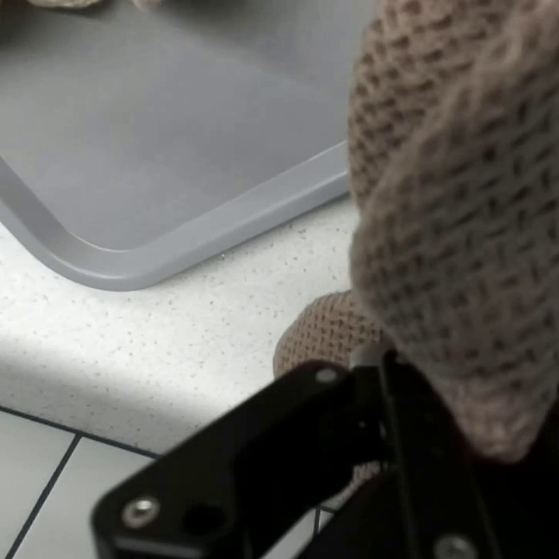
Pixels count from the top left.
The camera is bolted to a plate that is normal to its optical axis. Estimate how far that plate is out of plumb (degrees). About 55 degrees
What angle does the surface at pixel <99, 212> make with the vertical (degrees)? About 89 degrees
